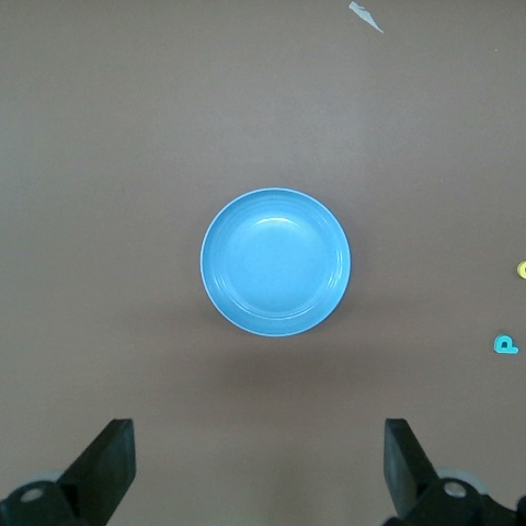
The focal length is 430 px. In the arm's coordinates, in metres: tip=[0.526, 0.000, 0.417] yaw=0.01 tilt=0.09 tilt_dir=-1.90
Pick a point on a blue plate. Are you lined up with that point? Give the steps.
Blue plate: pixel (275, 251)
Going straight down, the gripper lands at: (288, 260)
Gap right in the picture ≈ -0.017 m
Gap up in the picture ≈ 0.013 m
Picture right, in the arm's axes = (cos(yaw), sin(yaw)) = (cos(0.01), sin(0.01)) = (1.000, 0.010)
Picture up, in the arm's axes = (-sin(yaw), cos(yaw)) = (-0.010, 1.000)
Move = gap right * picture right + gap up * picture up = -0.017 * (1.000, 0.010) + 0.013 * (-0.010, 1.000) = (-0.017, 0.013) m
New position = tip + move = (0.526, 0.000) + (-0.017, 0.013) = (0.509, 0.013) m
Distance to move = sqrt((-0.017)^2 + 0.013^2) = 0.021 m
Lined up (within 0.02 m)? 0.021 >= 0.02, so no
